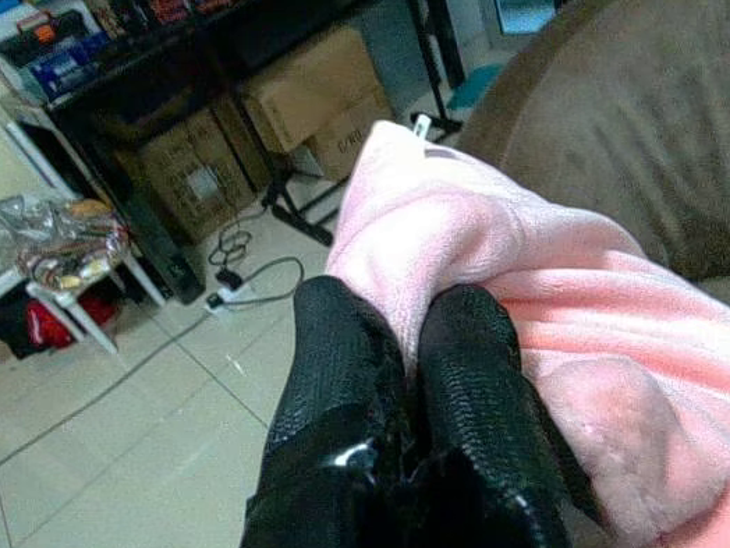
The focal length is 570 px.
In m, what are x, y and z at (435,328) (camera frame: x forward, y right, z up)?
(0.077, 0.010, -0.007)

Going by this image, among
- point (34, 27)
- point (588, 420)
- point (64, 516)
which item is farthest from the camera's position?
point (34, 27)

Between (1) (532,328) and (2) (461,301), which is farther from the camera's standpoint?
(1) (532,328)

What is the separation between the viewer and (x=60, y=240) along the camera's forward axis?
4.879ft

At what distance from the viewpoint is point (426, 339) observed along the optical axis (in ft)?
0.251

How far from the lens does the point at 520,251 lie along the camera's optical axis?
4.13 inches

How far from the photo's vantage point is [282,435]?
65 mm

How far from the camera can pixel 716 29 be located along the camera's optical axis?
566 millimetres

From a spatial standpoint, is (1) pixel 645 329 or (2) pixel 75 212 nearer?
(1) pixel 645 329

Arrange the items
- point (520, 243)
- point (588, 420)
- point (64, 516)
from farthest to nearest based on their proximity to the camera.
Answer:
point (64, 516)
point (520, 243)
point (588, 420)

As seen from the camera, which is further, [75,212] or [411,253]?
[75,212]

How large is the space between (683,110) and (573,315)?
0.583 metres

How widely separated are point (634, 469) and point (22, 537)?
1.545 m

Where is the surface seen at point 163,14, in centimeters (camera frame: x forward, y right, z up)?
(148.9, -54.5, 70.2)

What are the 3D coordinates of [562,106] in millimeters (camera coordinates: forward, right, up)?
(588, 206, 175)

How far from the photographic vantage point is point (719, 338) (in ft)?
0.397

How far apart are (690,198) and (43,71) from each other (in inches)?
67.95

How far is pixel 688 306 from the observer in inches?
4.84

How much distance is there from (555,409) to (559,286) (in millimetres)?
44

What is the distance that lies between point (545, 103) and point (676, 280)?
50.9 cm

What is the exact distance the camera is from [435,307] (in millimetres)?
83

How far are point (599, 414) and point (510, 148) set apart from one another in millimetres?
554

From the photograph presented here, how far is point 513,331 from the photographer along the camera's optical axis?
0.079 m
